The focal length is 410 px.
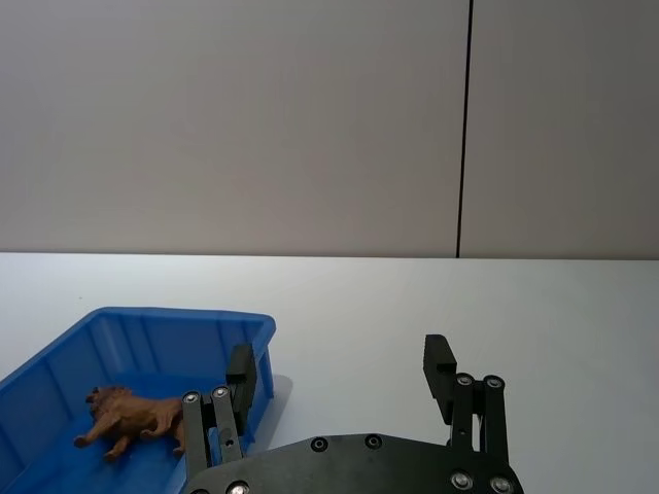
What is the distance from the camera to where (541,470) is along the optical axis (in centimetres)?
27.4

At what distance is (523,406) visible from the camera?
0.326m

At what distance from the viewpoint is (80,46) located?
1.831 feet

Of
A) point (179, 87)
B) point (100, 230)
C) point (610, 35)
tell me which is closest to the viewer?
point (610, 35)

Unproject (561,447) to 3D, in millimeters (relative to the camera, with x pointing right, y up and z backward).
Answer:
(169, -144, -289)

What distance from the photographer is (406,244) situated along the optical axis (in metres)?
0.598

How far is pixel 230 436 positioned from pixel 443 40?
1.631 ft

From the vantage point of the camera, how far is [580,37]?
45.3cm

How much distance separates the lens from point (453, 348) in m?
0.400

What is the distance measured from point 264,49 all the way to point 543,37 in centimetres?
33.5

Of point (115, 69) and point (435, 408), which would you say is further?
point (115, 69)

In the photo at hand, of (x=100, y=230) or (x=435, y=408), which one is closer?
(x=435, y=408)

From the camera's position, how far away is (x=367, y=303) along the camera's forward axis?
490mm

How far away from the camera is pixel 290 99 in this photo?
54.2 cm

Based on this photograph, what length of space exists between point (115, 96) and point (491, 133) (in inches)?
20.59

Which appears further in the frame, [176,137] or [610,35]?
[176,137]

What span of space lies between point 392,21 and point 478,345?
0.385m

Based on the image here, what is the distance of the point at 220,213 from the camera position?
24.83 inches

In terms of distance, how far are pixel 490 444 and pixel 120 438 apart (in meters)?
0.285

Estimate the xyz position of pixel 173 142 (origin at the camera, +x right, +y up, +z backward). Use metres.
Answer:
(-0.227, 0.155, -0.594)

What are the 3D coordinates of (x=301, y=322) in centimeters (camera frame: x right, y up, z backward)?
(-3.0, -8.6, -46.3)

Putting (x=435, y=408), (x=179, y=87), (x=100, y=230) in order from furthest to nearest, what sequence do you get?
(x=100, y=230) > (x=179, y=87) > (x=435, y=408)

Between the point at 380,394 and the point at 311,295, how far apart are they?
7.44 inches
